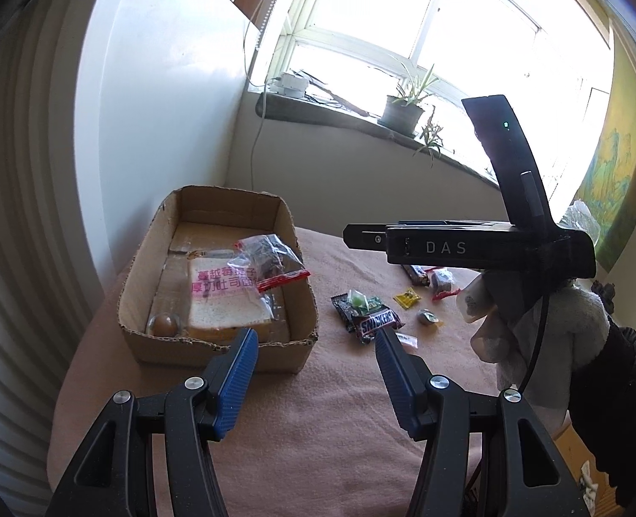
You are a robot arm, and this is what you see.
measured depth of point (485, 123):
4.3 inches
sensor-to-point (222, 235) distance:
14.5 inches
point-to-point distance point (129, 108)–point (386, 79):
59.8 inches
further back: point (129, 108) or point (386, 79):
point (386, 79)
